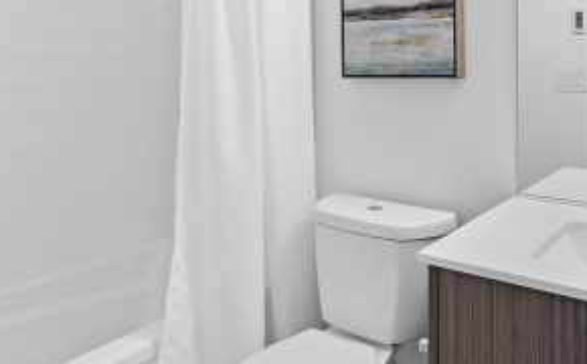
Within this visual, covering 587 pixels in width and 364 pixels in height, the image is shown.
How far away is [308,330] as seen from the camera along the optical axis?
1.96m

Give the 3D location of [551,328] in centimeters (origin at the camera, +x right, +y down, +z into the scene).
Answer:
(51, 29, 115)

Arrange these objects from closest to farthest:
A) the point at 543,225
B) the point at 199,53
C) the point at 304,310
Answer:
the point at 543,225
the point at 199,53
the point at 304,310

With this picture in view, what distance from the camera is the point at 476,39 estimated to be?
176cm

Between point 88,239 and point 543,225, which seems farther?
point 88,239

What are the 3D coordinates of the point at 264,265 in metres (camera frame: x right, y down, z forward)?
(-0.09, 0.27, 2.02)

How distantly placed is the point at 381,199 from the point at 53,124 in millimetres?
1038

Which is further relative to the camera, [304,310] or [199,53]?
[304,310]

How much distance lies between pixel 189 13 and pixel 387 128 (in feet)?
2.46

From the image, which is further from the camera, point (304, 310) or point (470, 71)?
point (304, 310)

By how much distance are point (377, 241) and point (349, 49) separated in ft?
2.30

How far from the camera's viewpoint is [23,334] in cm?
177

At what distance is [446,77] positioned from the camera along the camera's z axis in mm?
1814

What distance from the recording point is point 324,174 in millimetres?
2233

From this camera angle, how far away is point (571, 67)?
5.16ft

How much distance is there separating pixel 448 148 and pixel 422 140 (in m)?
0.10

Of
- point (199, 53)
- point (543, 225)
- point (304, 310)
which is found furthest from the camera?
point (304, 310)

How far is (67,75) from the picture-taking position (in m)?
1.77

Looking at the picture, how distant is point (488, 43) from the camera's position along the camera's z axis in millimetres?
1736

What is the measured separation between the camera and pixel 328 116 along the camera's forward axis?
7.15 feet

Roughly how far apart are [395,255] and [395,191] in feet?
1.16

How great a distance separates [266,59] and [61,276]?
0.87 metres

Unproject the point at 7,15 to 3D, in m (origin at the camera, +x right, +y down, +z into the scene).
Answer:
(-0.74, -0.44, 1.64)
